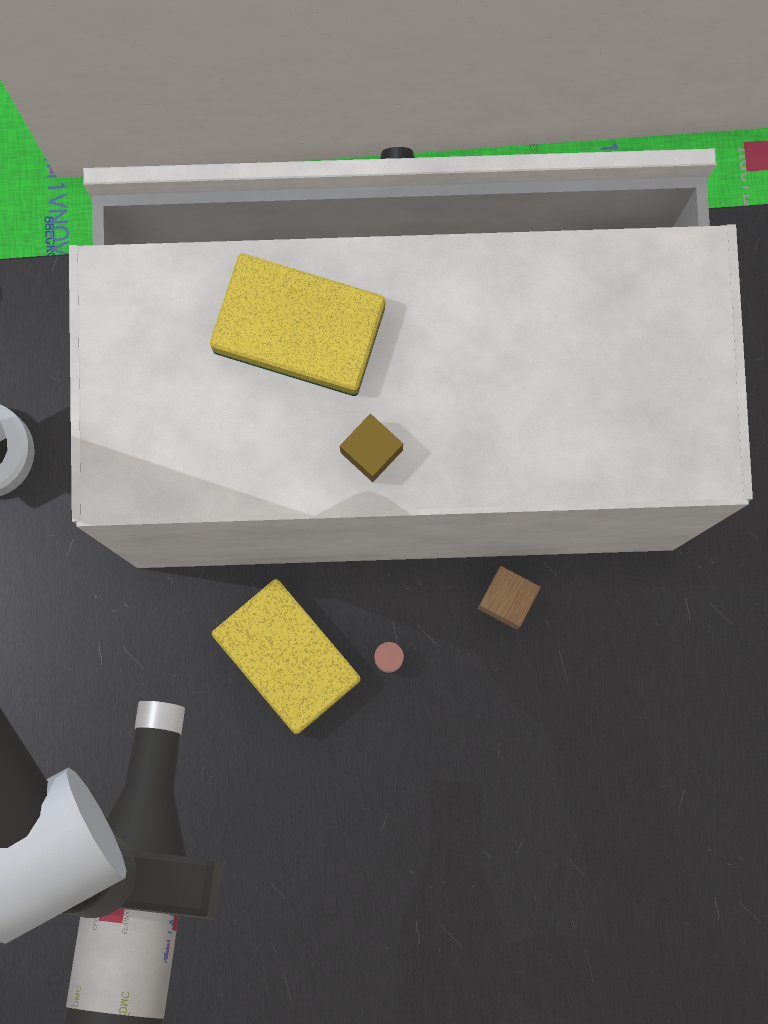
Range to the sponge @ (x=297, y=324)? (in meters) A rough figure will do.

1.2

Depth estimate for the cylinder @ (x=388, y=657), please. (in meters) A rough figure will do.

1.4

quick q: the block @ (x=509, y=597) under 3 meters from the cam? Write 1 for yes and 0 for no.

1

Q: distance between the spot at (x=249, y=556) and the sponge @ (x=297, y=324)? (in meters) A rough figure will do.

0.3

camera to the spot at (x=481, y=358) distance pls
(in meters) A rough figure will do.

1.2

Kindly provide the distance between the cylinder @ (x=388, y=657) and the spot at (x=582, y=575). (in meters) A rough figure will do.

0.2

